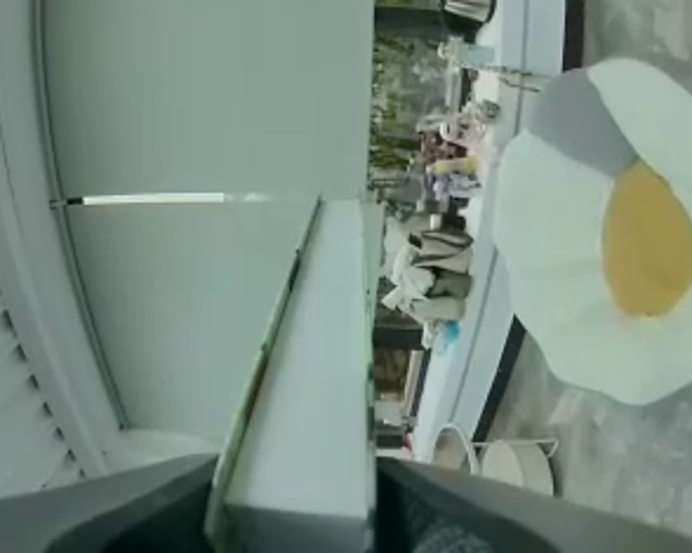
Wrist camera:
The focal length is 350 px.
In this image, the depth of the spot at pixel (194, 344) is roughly 6.6 feet.
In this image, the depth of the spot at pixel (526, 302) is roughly 3.9 feet.
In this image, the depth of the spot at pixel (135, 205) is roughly 5.5 feet.
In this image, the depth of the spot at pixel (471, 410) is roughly 6.5 feet.
